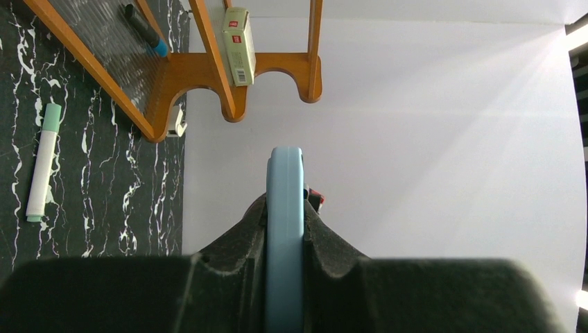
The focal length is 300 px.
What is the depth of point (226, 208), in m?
0.744
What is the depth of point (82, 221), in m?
0.366
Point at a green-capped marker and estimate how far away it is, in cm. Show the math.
Pixel: (43, 161)
Opposite edges: (33, 222), (55, 104)
Span in pixels = √((55 - 33)² + (222 - 104)²) = 120 px
Actual span ≈ 12.2 cm
Depth = focal length · actual span / span in pixels = 300 · 12.2 / 120 = 30.5 cm
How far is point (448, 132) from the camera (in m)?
0.725
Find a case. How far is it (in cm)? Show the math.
Pixel: (285, 193)
Opposite edges: (267, 239), (303, 239)
Span in pixels = 303 - 267 = 36 px
Actual span ≈ 1.2 cm
Depth = focal length · actual span / span in pixels = 300 · 1.2 / 36 = 10.0 cm
